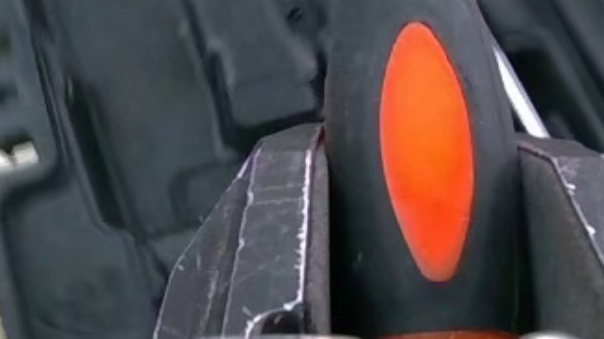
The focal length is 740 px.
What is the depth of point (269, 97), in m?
0.169
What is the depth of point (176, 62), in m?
0.186
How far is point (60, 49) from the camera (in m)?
0.177
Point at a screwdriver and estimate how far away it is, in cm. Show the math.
Pixel: (419, 138)
Edges: (332, 45), (492, 42)
Span in pixels = √((492 - 332)² + (45 - 42)²) = 160 px
Actual span ≈ 1.9 cm
Distance from the camera = focal length × actual span / span in pixels = 740 × 1.9 / 160 = 8.8 cm
